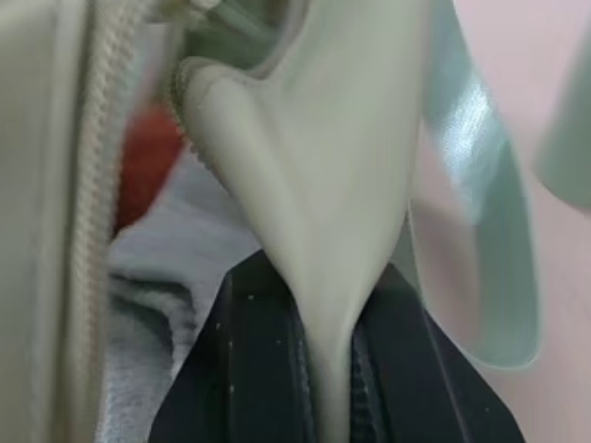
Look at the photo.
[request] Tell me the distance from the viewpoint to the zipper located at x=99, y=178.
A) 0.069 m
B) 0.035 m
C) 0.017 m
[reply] A) 0.069 m
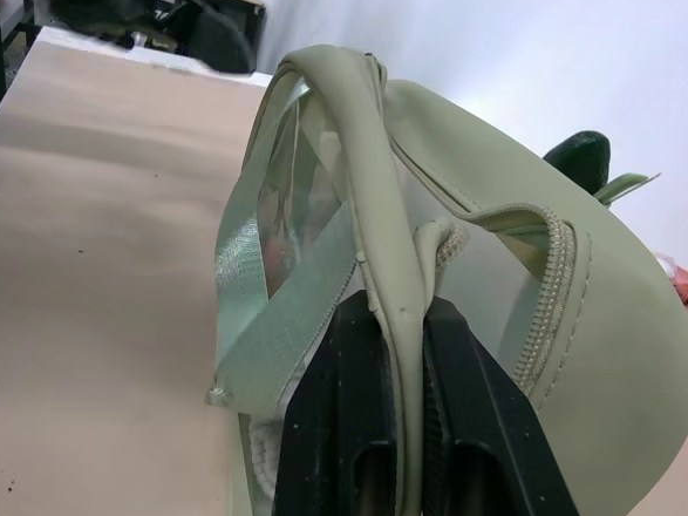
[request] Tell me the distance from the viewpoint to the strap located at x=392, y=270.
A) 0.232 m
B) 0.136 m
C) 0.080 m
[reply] C) 0.080 m
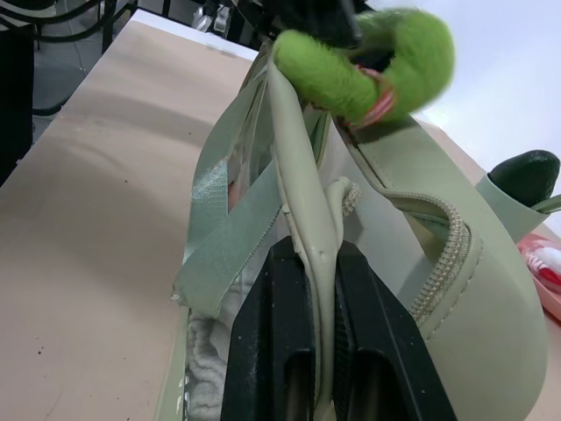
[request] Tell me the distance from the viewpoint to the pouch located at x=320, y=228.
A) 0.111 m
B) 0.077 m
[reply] B) 0.077 m
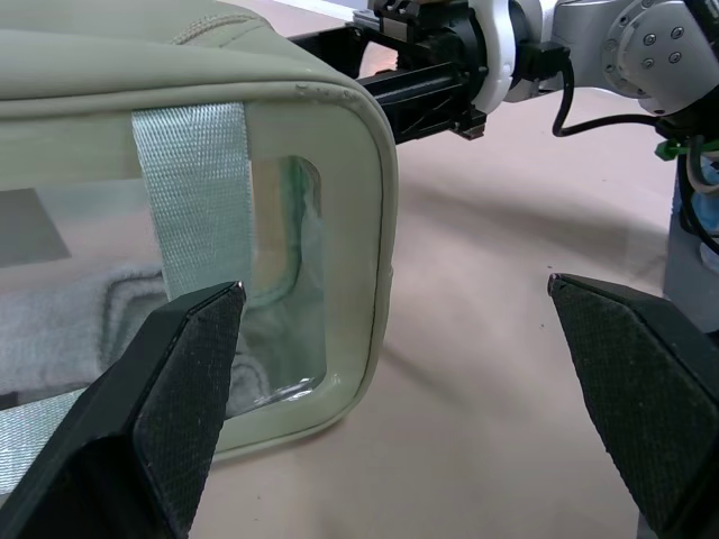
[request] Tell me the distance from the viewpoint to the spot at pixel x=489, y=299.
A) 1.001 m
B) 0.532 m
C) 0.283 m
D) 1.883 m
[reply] C) 0.283 m
